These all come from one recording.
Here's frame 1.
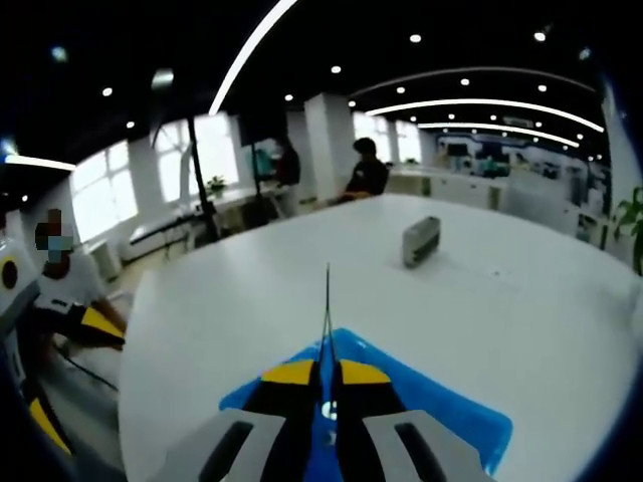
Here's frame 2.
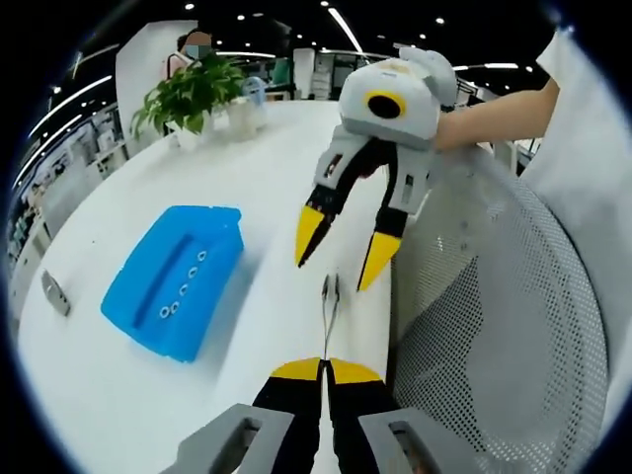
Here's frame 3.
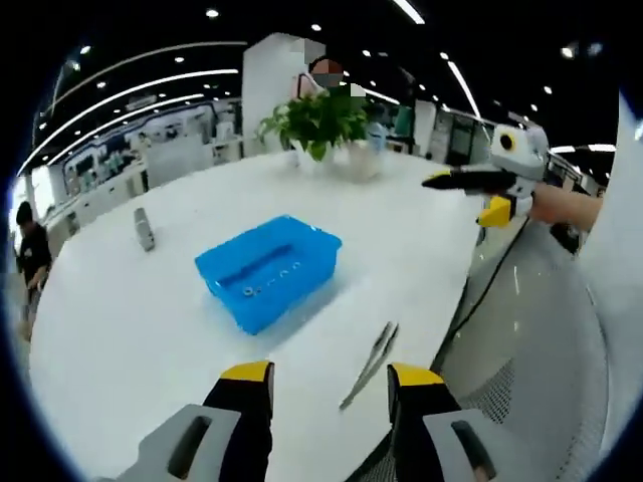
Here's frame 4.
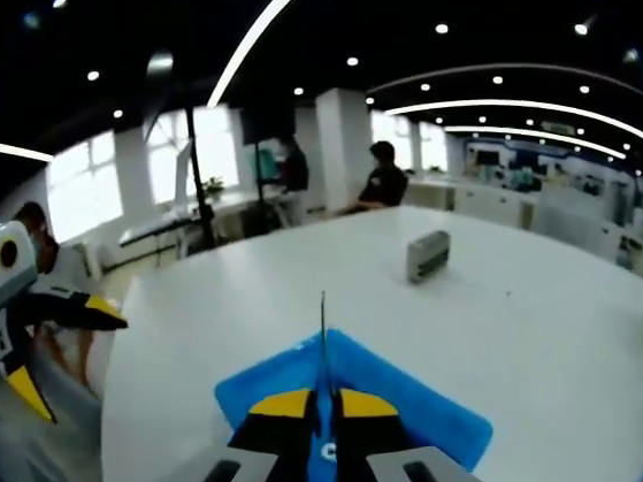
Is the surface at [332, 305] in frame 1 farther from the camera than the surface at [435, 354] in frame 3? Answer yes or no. Yes.
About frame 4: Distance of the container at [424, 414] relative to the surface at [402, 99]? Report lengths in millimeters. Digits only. 5306
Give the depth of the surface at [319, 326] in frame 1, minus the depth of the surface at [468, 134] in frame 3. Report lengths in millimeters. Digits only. -3214
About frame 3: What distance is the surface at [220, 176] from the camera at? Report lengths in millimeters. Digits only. 731
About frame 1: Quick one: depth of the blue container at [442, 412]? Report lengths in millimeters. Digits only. 102
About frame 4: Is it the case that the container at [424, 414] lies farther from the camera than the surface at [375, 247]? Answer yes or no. No.
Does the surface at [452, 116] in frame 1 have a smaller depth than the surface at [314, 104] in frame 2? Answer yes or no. No.
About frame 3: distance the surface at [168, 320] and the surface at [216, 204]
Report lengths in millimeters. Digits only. 384
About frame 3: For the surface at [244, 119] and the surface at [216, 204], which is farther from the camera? surface at [244, 119]
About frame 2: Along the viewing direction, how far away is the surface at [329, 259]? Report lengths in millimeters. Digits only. 243
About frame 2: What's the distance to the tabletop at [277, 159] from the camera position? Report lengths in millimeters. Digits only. 432
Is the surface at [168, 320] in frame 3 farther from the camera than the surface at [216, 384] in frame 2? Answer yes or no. Yes.
